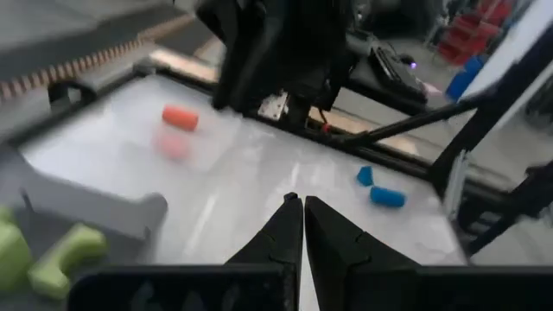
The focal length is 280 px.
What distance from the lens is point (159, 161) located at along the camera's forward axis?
0.451m

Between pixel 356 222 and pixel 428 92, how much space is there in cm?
64.0

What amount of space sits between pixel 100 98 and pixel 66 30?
251.6 cm

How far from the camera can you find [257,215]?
429 millimetres

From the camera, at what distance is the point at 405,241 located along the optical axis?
482mm

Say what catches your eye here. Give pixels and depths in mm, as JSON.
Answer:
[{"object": "orange block", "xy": [180, 118], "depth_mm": 510}]

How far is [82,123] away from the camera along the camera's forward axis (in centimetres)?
45.9

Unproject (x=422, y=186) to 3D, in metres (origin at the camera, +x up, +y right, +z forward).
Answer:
(-0.064, 0.326, 0.633)

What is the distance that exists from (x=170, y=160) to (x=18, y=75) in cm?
200.6

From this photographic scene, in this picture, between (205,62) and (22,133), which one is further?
(205,62)

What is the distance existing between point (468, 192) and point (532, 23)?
12.400 ft

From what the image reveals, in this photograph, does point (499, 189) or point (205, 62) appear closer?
point (499, 189)

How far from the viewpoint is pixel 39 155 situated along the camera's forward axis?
389 millimetres

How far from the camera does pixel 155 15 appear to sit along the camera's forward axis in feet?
10.385

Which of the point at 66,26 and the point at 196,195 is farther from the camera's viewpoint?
the point at 66,26

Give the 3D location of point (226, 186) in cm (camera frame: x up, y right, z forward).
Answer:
(-4.6, -8.5, 45.5)

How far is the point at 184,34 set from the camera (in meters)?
3.064

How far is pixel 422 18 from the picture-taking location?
5.53 inches
